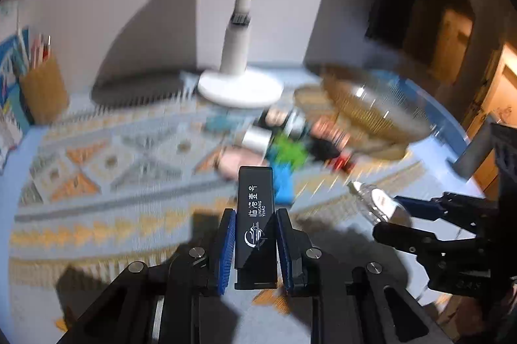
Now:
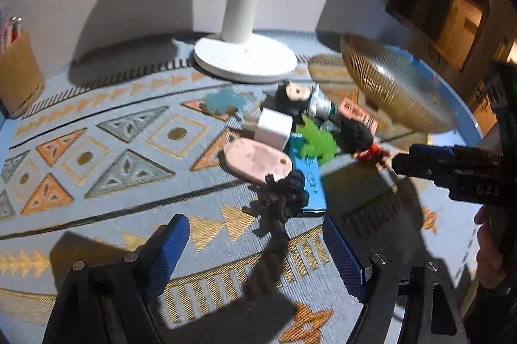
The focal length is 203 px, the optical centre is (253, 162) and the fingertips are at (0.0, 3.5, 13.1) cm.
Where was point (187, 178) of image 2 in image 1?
[190, 178]
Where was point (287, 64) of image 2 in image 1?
[274, 92]
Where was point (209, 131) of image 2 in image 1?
[209, 145]
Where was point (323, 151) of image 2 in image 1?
[293, 160]
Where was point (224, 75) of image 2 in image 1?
[222, 102]
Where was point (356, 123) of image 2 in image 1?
[326, 139]
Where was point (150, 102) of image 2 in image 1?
[163, 121]
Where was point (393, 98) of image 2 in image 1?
[368, 117]
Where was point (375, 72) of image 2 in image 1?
[351, 96]
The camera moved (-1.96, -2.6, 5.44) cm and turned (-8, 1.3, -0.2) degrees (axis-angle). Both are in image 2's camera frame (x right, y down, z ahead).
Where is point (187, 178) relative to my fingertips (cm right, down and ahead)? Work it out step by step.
Same point in image 1: (190, 178)
Lens distortion: small
Without the rotation = (190, 178) rotated by (8, -1.3, 0.2) degrees = (185, 149)
Disparity in y = 149 - 178 = -29 px
Pixels from centre = 149 - 162 = -13 px
Depth = (focal length · move down - pixels from centre · move ahead) / disparity = (203 · (-2.6) - (-13) · 5.44) / (-29) = (-527.8 - (-70.72)) / (-29) = -457.08 / (-29) = 15.8 cm
Right of the camera ≈ -5.4 cm
Down from the camera ≈ 1.3 cm
From the fingertips = (right, down, depth) - fingertips = (-5.4, 1.3, 15.8) - (0.0, 3.5, 13.1) = (-5.4, -2.2, 2.7) cm
Would the fingertips close on that exact spot? no
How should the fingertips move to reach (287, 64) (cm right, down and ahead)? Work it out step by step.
Same point in image 1: (274, 92)
Lens distortion: too large to triangulate
Depth ≈ 26.4 cm
Right of the camera ≈ 4.9 cm
Down from the camera ≈ -14.1 cm
From the fingertips = (right, down, depth) - fingertips = (4.9, -14.1, 26.4) - (0.0, 3.5, 13.1) = (4.9, -17.6, 13.3) cm
Would the fingertips close on that exact spot? no
